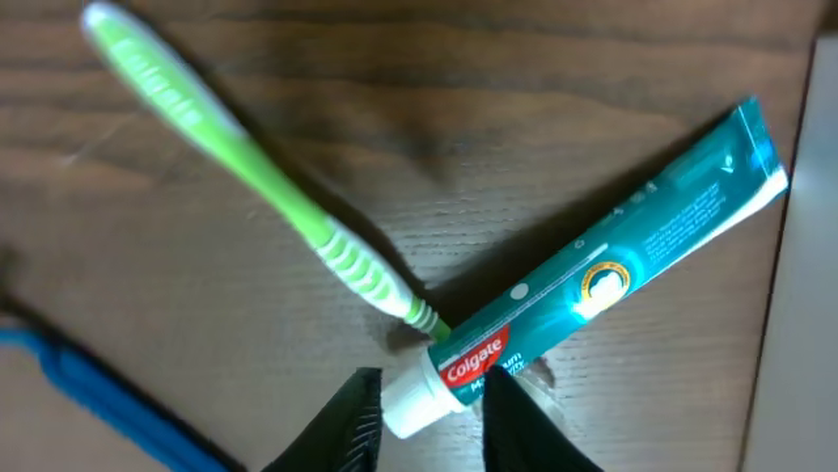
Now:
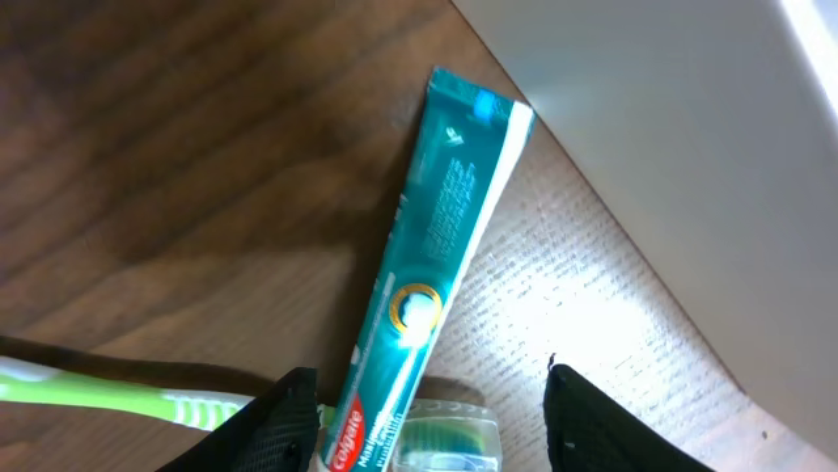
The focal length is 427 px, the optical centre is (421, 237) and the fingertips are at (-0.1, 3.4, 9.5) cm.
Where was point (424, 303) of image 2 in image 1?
[615, 285]
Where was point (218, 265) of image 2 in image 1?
[451, 131]
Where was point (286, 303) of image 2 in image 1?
[474, 207]
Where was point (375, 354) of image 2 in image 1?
[546, 302]
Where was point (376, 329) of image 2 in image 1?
[562, 283]
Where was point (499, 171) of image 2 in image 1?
[735, 215]
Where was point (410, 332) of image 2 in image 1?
[588, 302]
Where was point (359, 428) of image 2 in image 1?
[492, 355]
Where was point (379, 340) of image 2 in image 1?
[558, 292]
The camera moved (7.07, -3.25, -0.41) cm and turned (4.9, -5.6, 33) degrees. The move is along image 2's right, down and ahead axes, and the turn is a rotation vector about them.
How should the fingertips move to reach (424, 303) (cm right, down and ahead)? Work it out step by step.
Match in image 1: (615, 285)
Lens distortion: small
With the camera's turn undone = (615, 285) rotated by (-4.9, 5.6, -33) degrees = (671, 191)
Disparity in x = 671 - 424 = 247 px
Pixels from centre = 671 - 421 = 250 px
Depth = (focal length · move right - pixels from centre · move ahead) / disparity = (427 · 7.07 - 250 · (-0.41)) / 247 = (3018.89 - (-102.5)) / 247 = 3121.39 / 247 = 12.6 cm
Right of the camera = (x - centre x) · depth / focal length = (424 - 421) · 12.6 / 427 = 0.1 cm
Down from the camera = (y - centre y) · depth / focal length = (303 - 237) · 12.6 / 427 = 1.9 cm
Offset = (right, down, depth) - fingertips = (0.1, 1.9, 12.6) - (-0.1, 3.4, 9.5) = (0.2, -1.5, 3.1) cm
Would closing now pinch that exact spot? no
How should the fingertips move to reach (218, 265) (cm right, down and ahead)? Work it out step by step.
Match in image 1: (451, 131)
Lens distortion: small
With the camera's turn undone = (451, 131) rotated by (-4.9, 5.6, -33) degrees = (438, 156)
Disparity in x = 438 - 218 = 220 px
Pixels from centre = 438 - 421 = 17 px
Depth = (focal length · move right - pixels from centre · move ahead) / disparity = (427 · 7.07 - 17 · (-0.41)) / 220 = (3018.89 - (-6.97)) / 220 = 3025.86 / 220 = 13.8 cm
Right of the camera = (x - centre x) · depth / focal length = (218 - 421) · 13.8 / 427 = -6.6 cm
Down from the camera = (y - centre y) · depth / focal length = (265 - 237) · 13.8 / 427 = 0.9 cm
Offset = (right, down, depth) - fingertips = (-6.6, 0.9, 13.8) - (-0.1, 3.4, 9.5) = (-6.5, -2.5, 4.3) cm
Would closing now pinch that exact spot? no
